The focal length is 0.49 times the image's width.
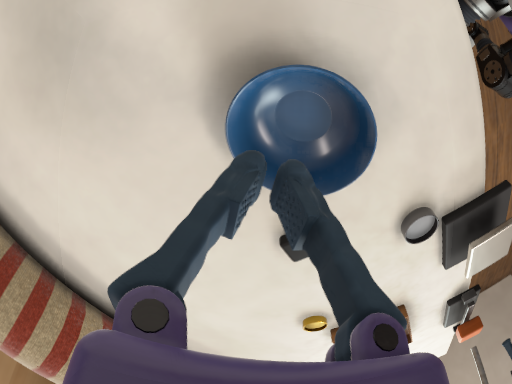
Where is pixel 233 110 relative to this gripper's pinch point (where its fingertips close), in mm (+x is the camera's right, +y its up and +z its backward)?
(-24, 55, -52)

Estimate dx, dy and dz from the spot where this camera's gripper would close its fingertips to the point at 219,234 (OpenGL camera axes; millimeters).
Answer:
(-21, -25, 36)

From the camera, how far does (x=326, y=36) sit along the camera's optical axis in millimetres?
187

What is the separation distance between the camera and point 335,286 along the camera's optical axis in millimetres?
84

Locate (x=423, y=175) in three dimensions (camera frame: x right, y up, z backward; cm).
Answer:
(20.6, 2.0, -26.4)

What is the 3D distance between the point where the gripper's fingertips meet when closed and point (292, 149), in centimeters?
11.5

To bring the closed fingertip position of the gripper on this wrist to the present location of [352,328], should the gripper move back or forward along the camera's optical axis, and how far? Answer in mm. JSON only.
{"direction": "back", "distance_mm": 69}

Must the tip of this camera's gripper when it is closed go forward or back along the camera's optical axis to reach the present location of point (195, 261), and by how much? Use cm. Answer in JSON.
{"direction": "back", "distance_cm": 5.9}

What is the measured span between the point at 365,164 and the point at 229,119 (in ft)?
0.37

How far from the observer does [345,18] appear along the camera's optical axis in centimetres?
17.5

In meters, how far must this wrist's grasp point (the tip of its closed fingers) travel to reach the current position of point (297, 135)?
0.12

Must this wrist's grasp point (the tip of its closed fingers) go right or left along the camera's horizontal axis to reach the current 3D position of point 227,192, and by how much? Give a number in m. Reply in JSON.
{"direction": "left", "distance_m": 0.018}

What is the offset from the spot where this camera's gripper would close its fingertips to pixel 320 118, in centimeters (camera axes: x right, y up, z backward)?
(5.2, 5.9, -8.2)

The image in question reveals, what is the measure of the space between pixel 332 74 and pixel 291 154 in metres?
0.10

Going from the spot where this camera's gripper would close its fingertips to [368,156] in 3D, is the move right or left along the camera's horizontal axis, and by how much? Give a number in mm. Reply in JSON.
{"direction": "right", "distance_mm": 83}

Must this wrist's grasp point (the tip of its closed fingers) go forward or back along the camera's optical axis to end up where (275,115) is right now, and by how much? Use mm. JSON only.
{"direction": "forward", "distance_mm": 90}

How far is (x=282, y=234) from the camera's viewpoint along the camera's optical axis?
0.33 m

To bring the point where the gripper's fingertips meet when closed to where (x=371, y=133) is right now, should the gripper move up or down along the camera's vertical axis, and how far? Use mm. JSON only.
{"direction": "up", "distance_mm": 37}

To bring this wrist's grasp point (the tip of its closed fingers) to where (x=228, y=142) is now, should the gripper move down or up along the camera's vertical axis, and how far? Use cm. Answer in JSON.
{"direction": "up", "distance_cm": 3.3}

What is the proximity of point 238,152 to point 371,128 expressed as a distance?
11.2cm
